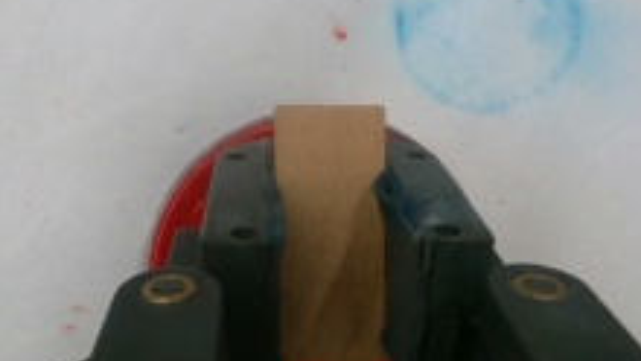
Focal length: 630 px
the surface at column 327, row 283 / the surface at column 313, row 199 distance: 1.3 centimetres
direct distance the surface at column 447, row 50–the surface at column 185, row 307: 11.9 centimetres
farther from lens, the surface at column 438, row 193 or the surface at column 307, row 27: the surface at column 307, row 27
